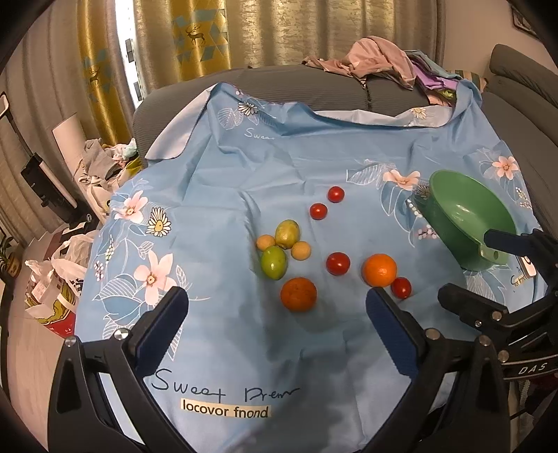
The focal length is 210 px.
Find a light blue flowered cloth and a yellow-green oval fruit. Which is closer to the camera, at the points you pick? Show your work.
Light blue flowered cloth: at (250, 375), depth: about 18.8 cm
Yellow-green oval fruit: at (287, 233), depth: about 29.5 cm
Comparison: 18.8 < 29.5
Answer: light blue flowered cloth
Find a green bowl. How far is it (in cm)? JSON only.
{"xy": [462, 209], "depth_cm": 32.6}
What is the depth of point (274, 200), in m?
0.371
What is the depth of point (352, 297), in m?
0.251
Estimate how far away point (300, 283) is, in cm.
23.7
